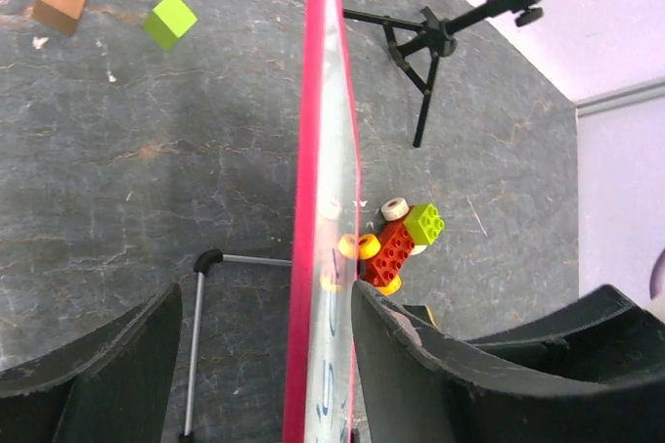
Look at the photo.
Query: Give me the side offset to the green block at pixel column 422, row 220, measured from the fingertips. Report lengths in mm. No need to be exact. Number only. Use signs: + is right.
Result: 156
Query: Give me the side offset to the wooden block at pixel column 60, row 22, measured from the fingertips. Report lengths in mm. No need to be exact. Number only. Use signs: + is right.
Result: -132
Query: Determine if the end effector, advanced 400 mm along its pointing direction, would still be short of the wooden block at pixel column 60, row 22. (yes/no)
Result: No.
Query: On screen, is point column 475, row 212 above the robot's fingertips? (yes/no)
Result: Yes.
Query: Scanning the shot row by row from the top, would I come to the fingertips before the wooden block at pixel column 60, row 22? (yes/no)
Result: No.
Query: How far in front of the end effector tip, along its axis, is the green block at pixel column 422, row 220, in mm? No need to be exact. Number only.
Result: 199
